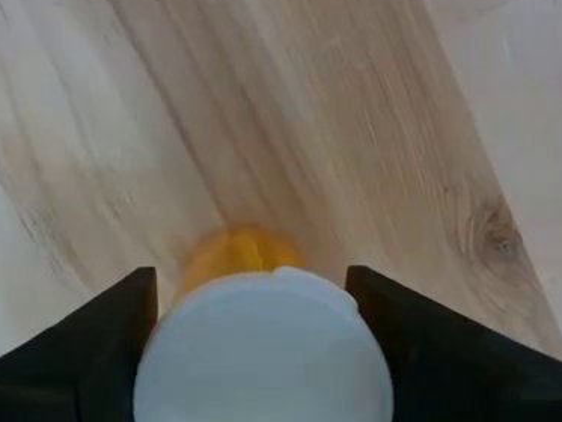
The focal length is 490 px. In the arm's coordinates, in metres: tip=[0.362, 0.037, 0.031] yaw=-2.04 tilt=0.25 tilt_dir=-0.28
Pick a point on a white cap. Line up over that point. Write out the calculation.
White cap: pixel (262, 366)
Where the gripper would land: (258, 290)
Gap right in the image ≈ 0.000 m
Gap up in the image ≈ -0.005 m
Image right, in the arm's axes = (cos(yaw), sin(yaw)) = (cos(-2.04), sin(-2.04)) = (-0.452, -0.892)
Image up, in the arm's axes = (-sin(yaw), cos(yaw)) = (0.892, -0.452)
Move = gap right × image right + gap up × image up = 0.000 × (-0.452, -0.892) + (-0.005) × (0.892, -0.452) = (-0.004, 0.002) m
Target = tip + move = (0.362, 0.037) + (-0.004, 0.002) = (0.358, 0.039) m
Distance to move = √((-0.004)² + 0.002²) = 0.004 m
Lined up before the move (within 0.02 m)? 0.004 < 0.02, so yes
